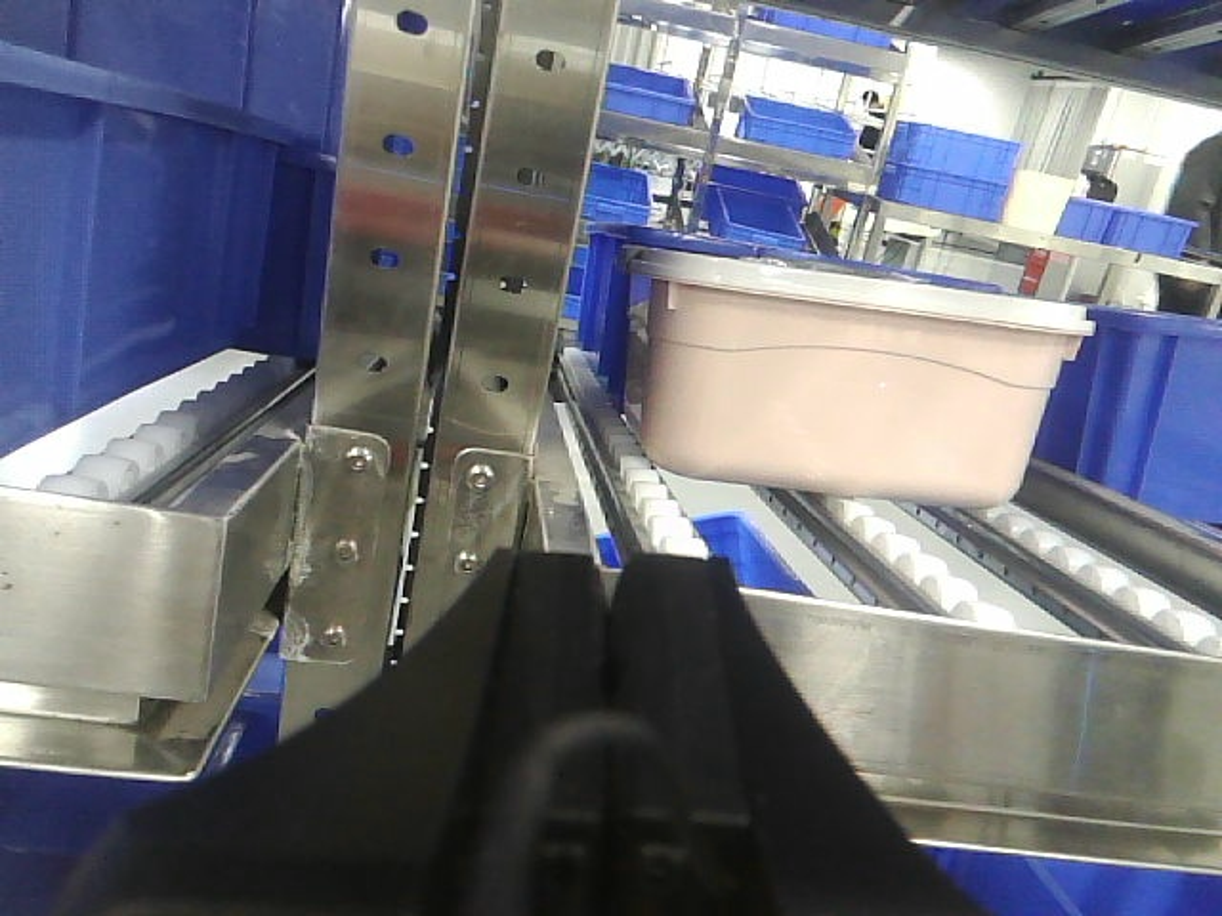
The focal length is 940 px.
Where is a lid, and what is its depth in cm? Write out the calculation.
Location: (757, 277)
Opposite edges: (633, 260), (1085, 319)
Size in the image = sqrt((1085 - 633)^2 + (319 - 260)^2) = 456 px
Physical size ≈ 30.0 cm
Distance = focal length * physical size / size in the image = 940 * 30.0 / 456 = 61.8 cm
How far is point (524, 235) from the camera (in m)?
0.427
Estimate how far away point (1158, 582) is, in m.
0.687
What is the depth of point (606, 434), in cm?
67.3
